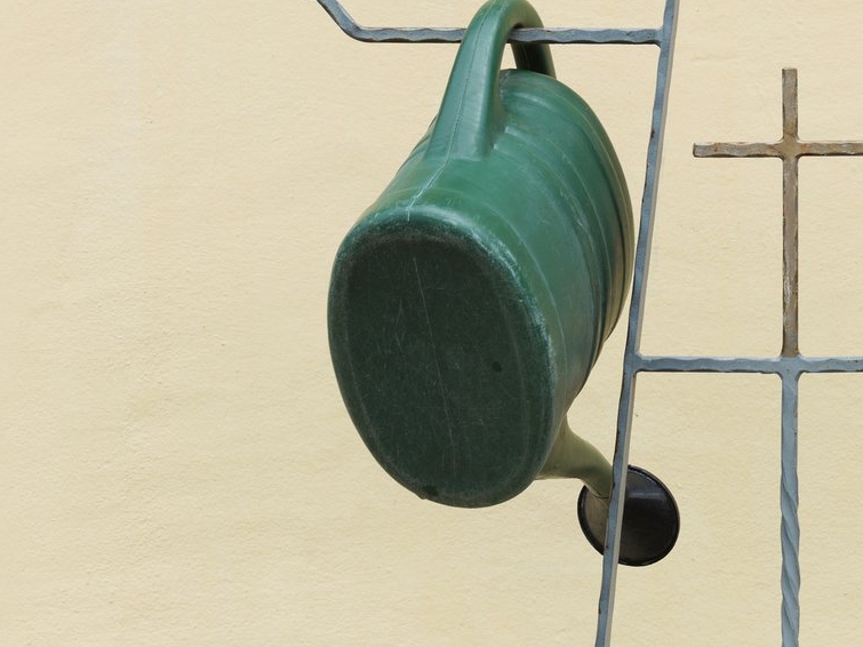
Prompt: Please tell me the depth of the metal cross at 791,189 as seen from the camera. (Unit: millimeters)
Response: 2595

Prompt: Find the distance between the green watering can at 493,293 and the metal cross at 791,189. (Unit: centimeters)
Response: 38.4

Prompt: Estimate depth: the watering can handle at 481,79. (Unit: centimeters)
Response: 243.3

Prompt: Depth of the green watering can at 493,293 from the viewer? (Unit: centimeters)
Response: 234.2

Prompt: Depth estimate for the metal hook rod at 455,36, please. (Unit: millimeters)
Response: 2606

